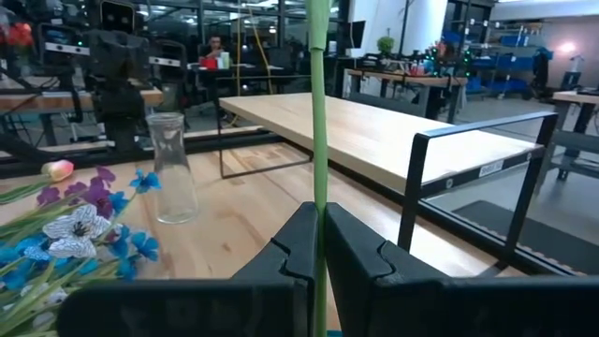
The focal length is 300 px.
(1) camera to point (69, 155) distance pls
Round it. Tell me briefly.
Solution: It's about 58 centimeters away.
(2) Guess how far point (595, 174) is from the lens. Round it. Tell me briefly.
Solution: 226 centimeters.
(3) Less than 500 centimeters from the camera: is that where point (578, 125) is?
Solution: yep
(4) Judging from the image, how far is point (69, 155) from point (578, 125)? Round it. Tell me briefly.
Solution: About 333 centimeters apart.
